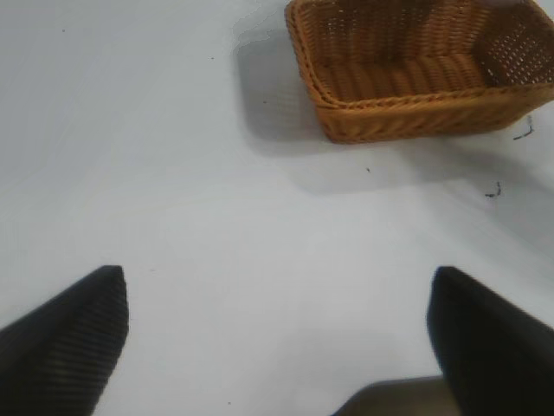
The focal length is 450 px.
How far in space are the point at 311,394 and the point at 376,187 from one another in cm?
18.9

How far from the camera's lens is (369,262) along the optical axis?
367mm

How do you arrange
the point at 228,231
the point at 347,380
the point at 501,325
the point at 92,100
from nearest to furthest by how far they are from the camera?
the point at 501,325
the point at 347,380
the point at 228,231
the point at 92,100

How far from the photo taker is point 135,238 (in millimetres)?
376

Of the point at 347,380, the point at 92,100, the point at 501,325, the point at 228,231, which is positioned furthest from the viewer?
the point at 92,100

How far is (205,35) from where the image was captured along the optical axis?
1.768ft

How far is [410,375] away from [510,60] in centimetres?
34.4

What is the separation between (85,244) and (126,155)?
9.7cm

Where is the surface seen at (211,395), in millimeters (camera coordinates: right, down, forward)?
(-48, 135, 306)

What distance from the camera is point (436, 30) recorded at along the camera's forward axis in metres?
0.498

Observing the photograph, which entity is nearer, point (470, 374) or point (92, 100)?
point (470, 374)

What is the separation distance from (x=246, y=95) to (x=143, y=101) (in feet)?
0.354

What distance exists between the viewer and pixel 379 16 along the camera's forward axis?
47.8 cm

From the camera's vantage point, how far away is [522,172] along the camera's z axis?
42.7 cm

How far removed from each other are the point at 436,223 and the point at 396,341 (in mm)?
116

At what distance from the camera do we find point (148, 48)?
520 mm

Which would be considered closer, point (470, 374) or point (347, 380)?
point (470, 374)

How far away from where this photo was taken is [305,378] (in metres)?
0.313

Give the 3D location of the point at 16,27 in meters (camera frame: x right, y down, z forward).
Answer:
(-0.314, -0.200, 0.532)

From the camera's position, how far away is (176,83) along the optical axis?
488 mm

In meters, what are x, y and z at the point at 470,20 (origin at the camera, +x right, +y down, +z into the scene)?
(0.206, -0.193, 0.495)

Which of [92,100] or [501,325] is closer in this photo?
[501,325]

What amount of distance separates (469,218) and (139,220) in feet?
0.942
